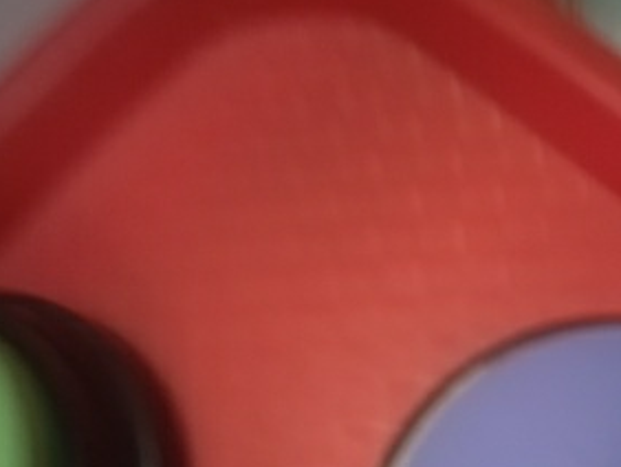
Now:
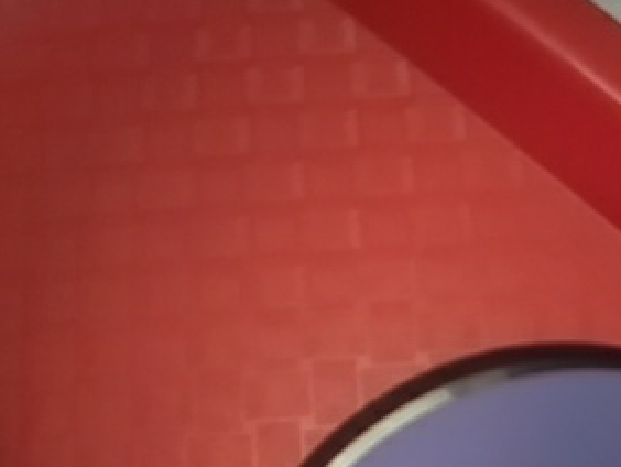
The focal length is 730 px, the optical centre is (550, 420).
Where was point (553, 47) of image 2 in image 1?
[608, 94]
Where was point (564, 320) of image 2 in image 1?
[619, 302]
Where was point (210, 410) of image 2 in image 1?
[350, 370]
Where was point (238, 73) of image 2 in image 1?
[373, 122]
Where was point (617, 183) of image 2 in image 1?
out of view
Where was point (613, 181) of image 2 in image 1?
out of view
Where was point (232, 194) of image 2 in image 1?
[368, 212]
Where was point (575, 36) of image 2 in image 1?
out of view
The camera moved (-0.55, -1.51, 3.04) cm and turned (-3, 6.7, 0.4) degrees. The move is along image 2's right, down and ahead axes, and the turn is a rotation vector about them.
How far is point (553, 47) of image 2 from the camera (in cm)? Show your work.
Same point in image 1: (608, 94)
Lens distortion: too large to triangulate
Depth: about 9.9 cm
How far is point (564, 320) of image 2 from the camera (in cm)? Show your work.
Same point in image 1: (619, 302)
Lens distortion: small
Without the rotation = (619, 302) rotated by (3, -6.7, -0.4) degrees = (533, 263)
Parallax in y = 263 - 320 = -57 px
Pixels from centre = 263 - 420 = -157 px
Depth = (focal length * move down - pixels from centre * move ahead) / parallax = (730 * (-1.51) - (-157) * 3.04) / (-57) = (-1102.3 - (-477.28)) / (-57) = -625.02 / (-57) = 11.0 cm
